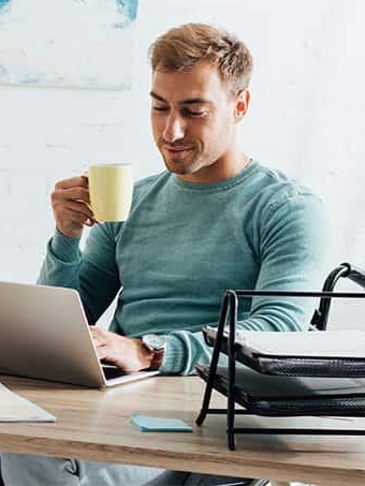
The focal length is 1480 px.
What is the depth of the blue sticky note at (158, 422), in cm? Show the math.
Edge pixels: (130, 422), (193, 429)
True size ≈ 8.8 cm
Size in the image = √((193 - 130)² + (429 - 422)²) = 63 px
Distance from the camera = focal length · true size / size in the image = 1480 · 8.8 / 63 = 206.7 cm
